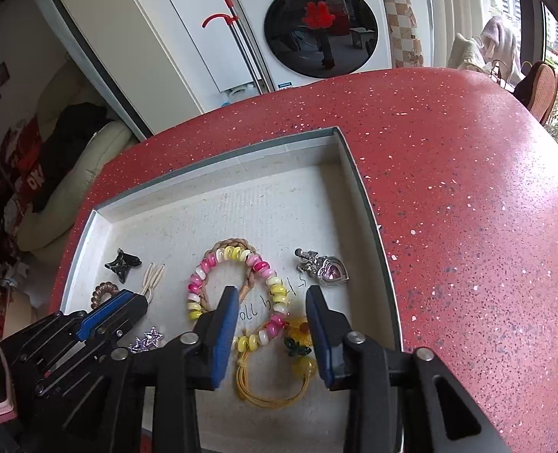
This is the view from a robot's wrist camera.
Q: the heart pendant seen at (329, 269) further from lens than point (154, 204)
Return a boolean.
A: False
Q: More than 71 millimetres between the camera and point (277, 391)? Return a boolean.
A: True
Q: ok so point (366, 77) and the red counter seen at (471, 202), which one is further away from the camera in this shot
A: Point (366, 77)
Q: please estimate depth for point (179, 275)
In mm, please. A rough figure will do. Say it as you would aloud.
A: One hundred seventy-six millimetres
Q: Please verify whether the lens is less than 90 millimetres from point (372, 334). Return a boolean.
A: False
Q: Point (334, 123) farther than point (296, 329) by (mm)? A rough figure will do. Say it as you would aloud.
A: One hundred six millimetres
